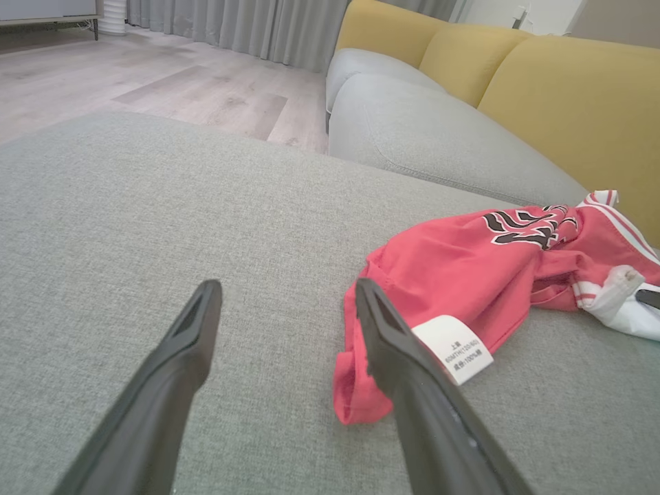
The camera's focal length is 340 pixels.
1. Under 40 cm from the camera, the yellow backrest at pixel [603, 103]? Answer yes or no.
no
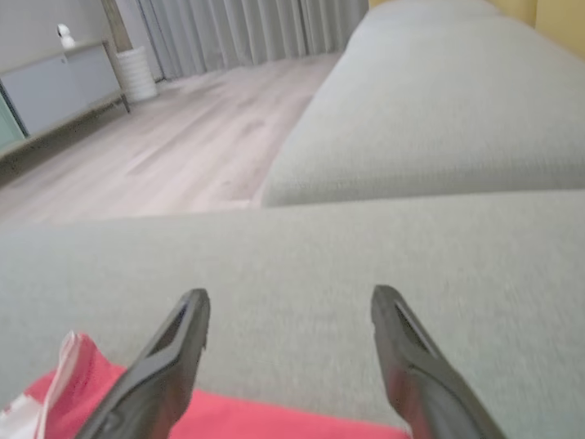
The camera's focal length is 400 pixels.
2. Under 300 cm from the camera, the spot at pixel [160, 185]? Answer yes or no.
yes
